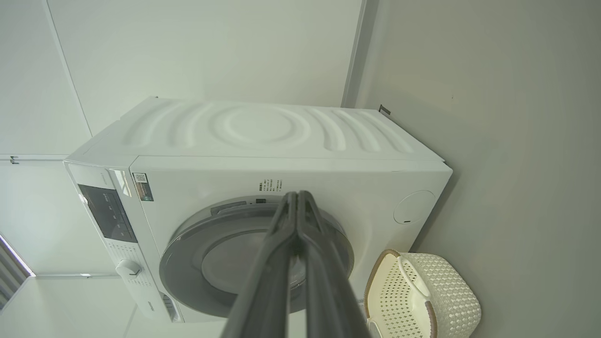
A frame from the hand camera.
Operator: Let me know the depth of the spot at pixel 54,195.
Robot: 1054 mm
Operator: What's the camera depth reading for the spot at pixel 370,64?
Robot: 1002 mm
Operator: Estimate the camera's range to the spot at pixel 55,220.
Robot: 1117 mm
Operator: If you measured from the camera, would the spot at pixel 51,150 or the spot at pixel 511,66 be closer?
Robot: The spot at pixel 511,66
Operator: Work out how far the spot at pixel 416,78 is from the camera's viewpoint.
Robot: 707 mm
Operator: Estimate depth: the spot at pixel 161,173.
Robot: 414 mm
